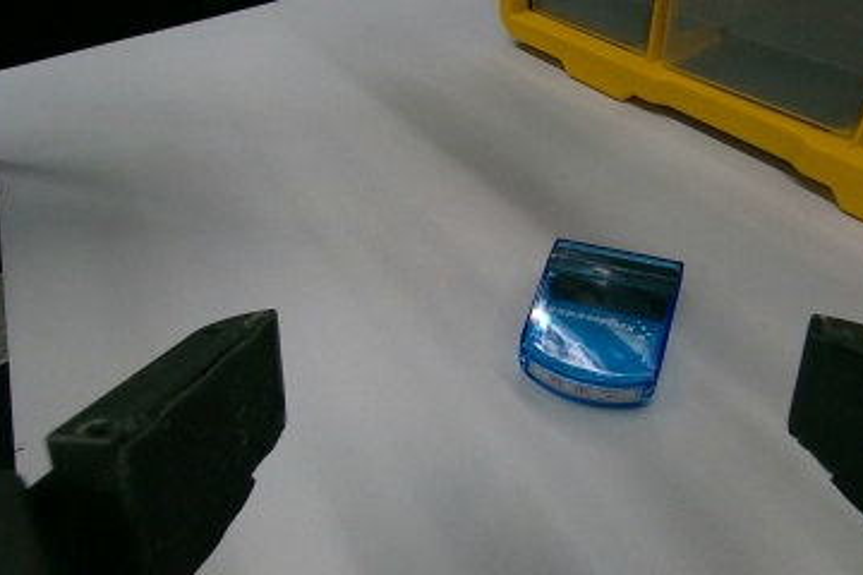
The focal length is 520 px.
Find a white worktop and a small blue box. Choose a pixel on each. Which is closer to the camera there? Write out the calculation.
White worktop: at (276, 180), depth ≈ 29.3 cm
Small blue box: at (600, 324), depth ≈ 17.8 cm
Depths: 17.8 < 29.3
Closer: small blue box
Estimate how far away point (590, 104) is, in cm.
32.3
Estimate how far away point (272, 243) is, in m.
0.26
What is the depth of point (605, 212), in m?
0.25
